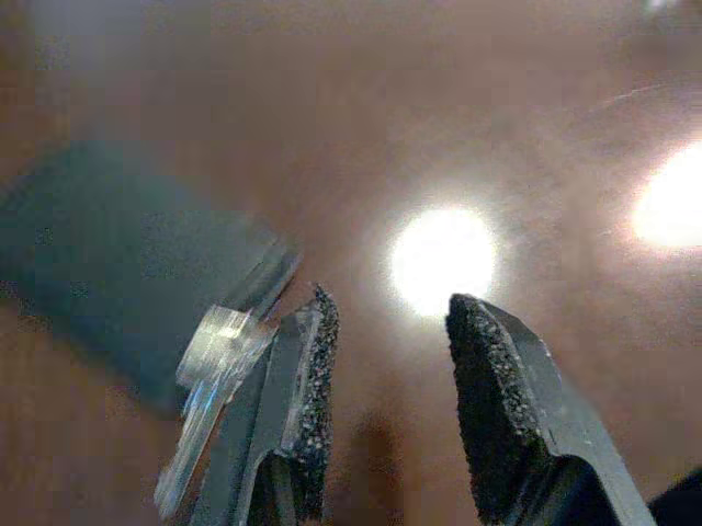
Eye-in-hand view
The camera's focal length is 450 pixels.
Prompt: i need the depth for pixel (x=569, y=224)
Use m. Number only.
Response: 0.156

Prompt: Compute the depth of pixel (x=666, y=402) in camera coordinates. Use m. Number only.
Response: 0.127

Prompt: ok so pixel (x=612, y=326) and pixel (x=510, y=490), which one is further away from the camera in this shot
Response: pixel (x=612, y=326)

